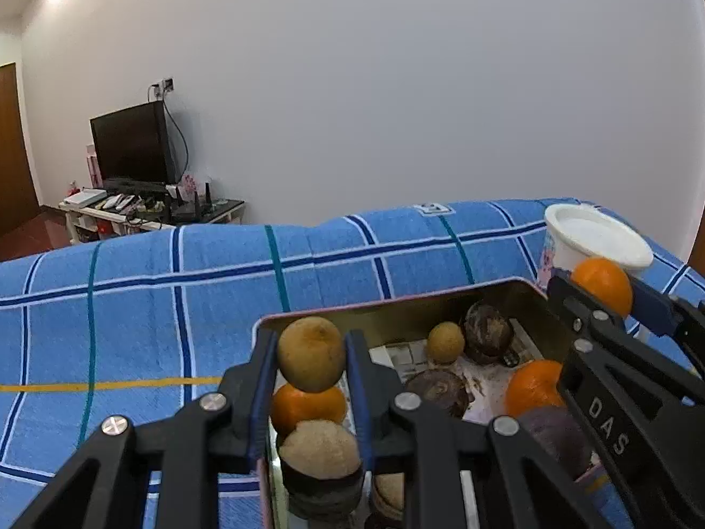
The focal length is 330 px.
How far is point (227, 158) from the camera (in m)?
1.474
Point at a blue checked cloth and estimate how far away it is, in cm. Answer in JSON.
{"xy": [66, 339], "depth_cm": 20.1}
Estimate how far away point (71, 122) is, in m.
2.027
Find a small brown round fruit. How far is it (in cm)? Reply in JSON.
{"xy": [312, 359], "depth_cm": 10.5}
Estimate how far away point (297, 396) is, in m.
0.154
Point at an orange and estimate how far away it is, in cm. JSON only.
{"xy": [532, 388], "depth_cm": 14.0}
